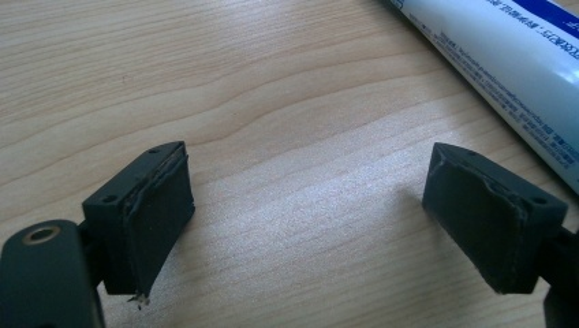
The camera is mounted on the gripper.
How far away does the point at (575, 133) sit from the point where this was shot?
Roughly 9.4cm
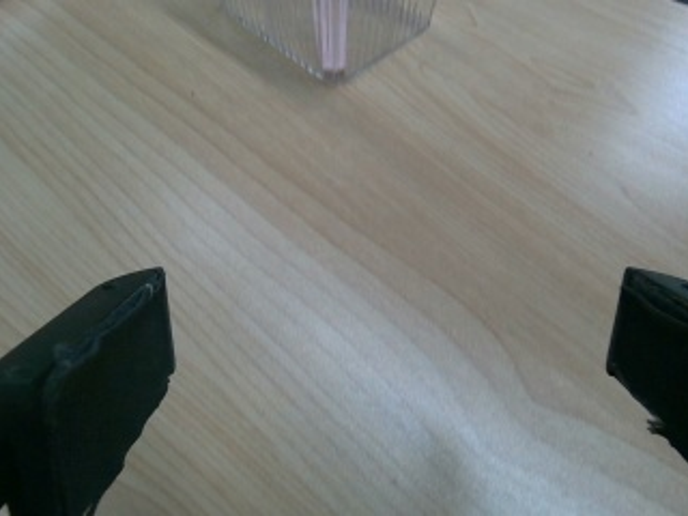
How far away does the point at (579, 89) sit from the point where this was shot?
Roughly 24.3cm
